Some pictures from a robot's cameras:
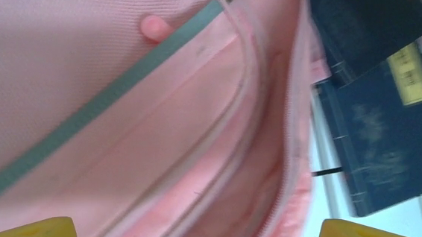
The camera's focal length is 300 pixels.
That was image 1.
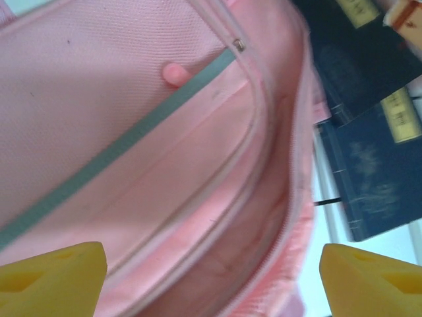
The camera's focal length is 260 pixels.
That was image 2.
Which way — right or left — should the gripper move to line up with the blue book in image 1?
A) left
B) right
B
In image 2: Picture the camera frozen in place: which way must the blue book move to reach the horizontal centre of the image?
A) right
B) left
B
